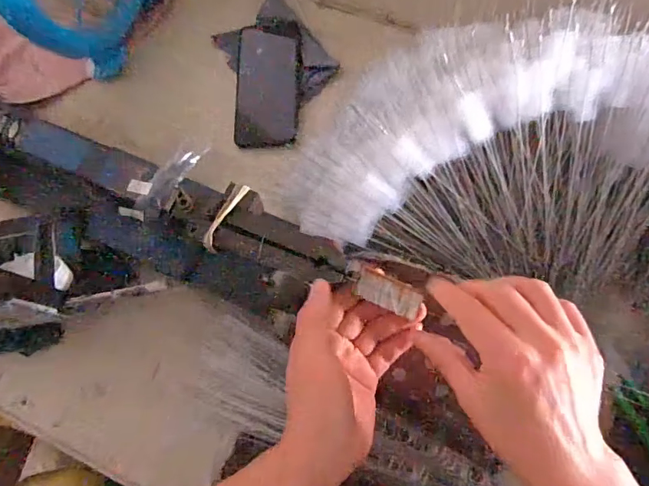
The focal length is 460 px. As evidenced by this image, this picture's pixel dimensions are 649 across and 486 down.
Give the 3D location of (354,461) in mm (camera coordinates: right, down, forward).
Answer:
(19, 144, 300)

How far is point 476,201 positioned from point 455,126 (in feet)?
0.27

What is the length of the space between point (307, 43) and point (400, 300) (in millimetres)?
387

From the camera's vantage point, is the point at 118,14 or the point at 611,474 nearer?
the point at 611,474

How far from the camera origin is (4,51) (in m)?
0.60

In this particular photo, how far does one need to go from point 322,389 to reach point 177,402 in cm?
23.3

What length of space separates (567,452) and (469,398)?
2.18 inches

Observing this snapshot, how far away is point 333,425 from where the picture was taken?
0.30 metres

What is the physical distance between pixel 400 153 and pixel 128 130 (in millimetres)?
430

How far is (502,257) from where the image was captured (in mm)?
448

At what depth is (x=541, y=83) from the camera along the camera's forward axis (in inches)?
14.00

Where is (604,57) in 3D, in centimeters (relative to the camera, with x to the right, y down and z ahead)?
(21.4, -14.2, 34.8)

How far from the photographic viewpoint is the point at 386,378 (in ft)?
1.39

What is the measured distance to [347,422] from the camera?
11.87 inches

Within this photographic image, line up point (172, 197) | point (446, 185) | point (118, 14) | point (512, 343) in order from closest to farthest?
1. point (512, 343)
2. point (172, 197)
3. point (446, 185)
4. point (118, 14)

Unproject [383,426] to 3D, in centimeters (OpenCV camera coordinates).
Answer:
(5.3, 16.7, 41.3)

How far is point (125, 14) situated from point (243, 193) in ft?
1.31

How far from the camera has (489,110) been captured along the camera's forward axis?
1.202 ft

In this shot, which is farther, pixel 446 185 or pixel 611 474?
pixel 446 185

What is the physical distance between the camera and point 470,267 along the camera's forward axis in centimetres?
44.9

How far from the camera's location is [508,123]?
14.55 inches

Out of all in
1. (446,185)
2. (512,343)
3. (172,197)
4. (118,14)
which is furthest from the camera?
(118,14)

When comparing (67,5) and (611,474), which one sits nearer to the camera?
(611,474)
